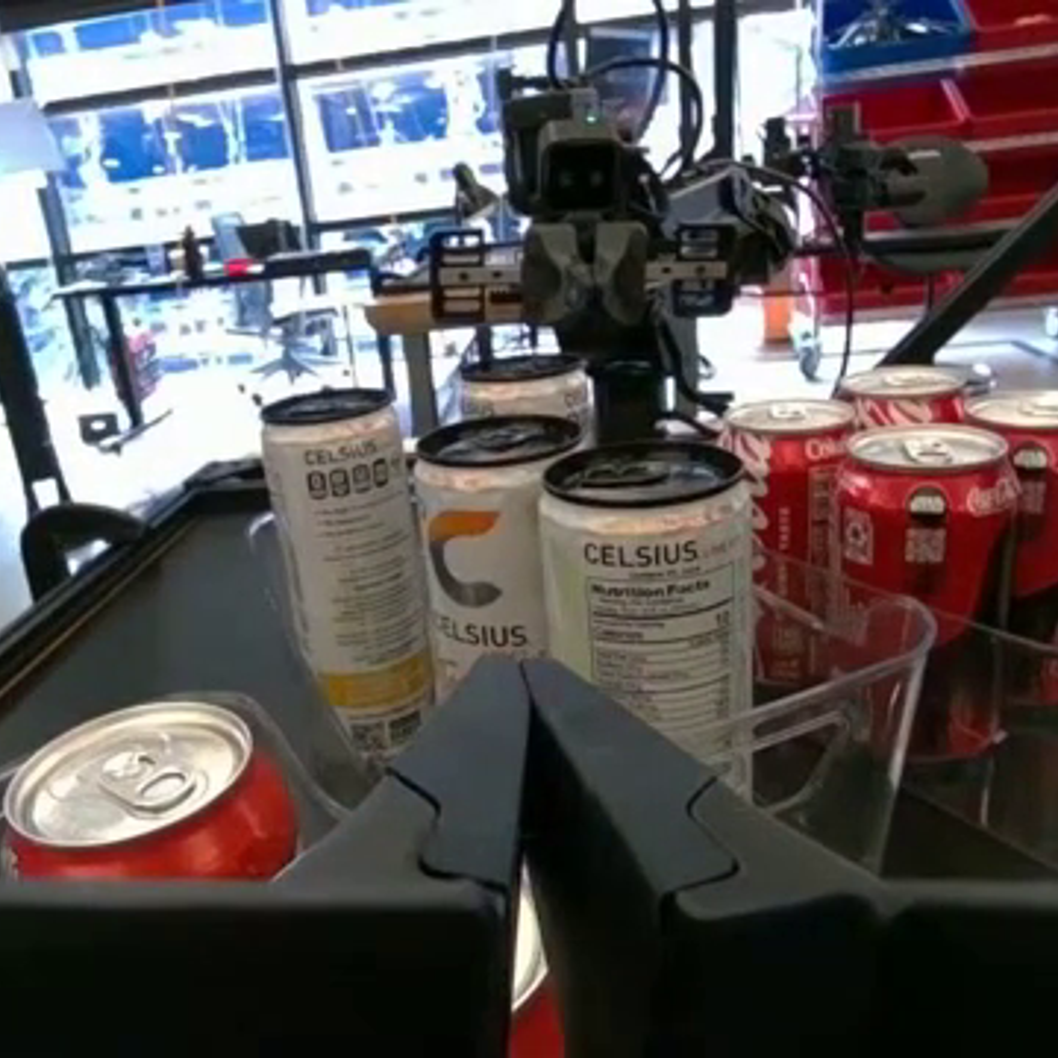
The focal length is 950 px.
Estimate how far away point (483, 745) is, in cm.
8.0
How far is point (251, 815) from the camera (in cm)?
24.2
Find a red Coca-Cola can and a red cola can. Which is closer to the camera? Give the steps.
Red Coca-Cola can: pixel (151, 797), depth ≈ 23.0 cm
Red cola can: pixel (930, 483), depth ≈ 35.5 cm
Compare the depths: 23.0 < 35.5
Closer to the camera: red Coca-Cola can
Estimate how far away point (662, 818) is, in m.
0.067
